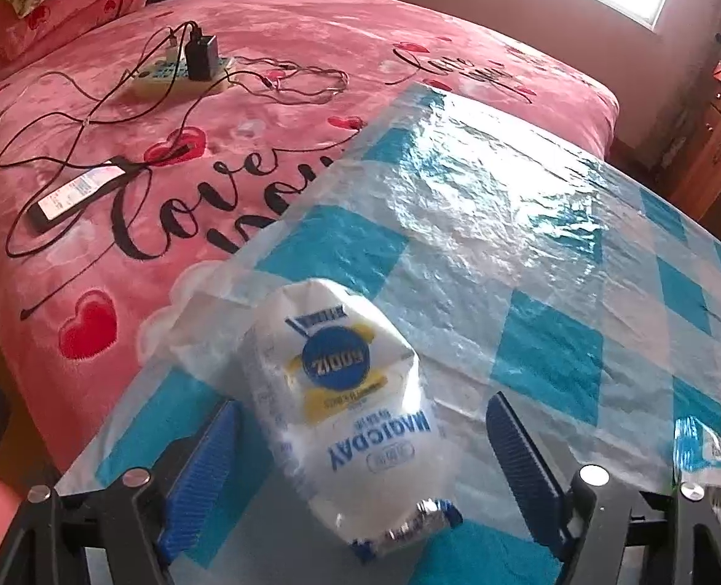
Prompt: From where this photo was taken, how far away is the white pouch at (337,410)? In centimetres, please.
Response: 11.0 centimetres.

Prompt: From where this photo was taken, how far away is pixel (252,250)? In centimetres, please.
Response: 17.9 centimetres.

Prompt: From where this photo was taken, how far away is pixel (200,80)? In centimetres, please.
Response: 47.1 centimetres.

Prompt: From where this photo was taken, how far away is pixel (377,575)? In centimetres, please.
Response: 9.4 centimetres.

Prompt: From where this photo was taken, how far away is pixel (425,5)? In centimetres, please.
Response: 202.1 centimetres.

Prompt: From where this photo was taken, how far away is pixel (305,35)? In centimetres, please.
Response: 69.7 centimetres.

